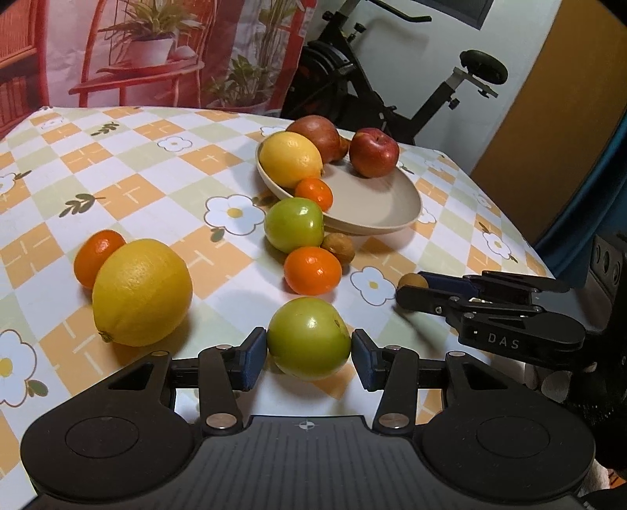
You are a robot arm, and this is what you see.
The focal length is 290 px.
Given 0.4 m, is point x=192, y=148 nearer the camera than that?

Yes

Work out how far point x=317, y=58 is from the camera's viewpoint.

Looks like 1.095 m.

Given point x=345, y=91 and point x=91, y=261, return the one farther from the camera.

Point x=345, y=91, by depth.

What's the z-distance of point x=484, y=123 from the camera?

Maybe 1.095 m.

Find the distance between point x=242, y=280 and the camera.

That's 0.211 m.

What is the true 3D distance from point x=484, y=123 to point x=317, y=58?

I'd say 0.846 m.

Estimate how far point x=192, y=148 lies from point x=89, y=170 in the physical scene.

Roughly 0.128 m.

